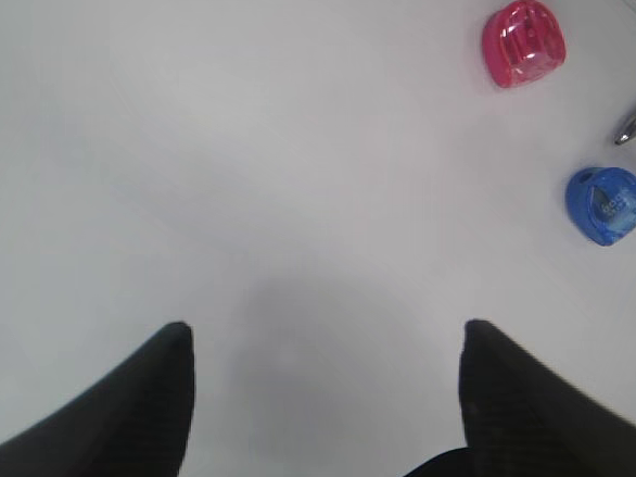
1. How much distance separates the camera from the spot at (391, 196)? Use centimeters.
Around 28.7 cm.
2. how far is it the spot at (56, 314) to the spot at (211, 423)
Use centimeters.
Around 9.6 cm.
3. Give me the range from the camera to the spot at (56, 314). Use centimeters.
Around 26.9 cm.
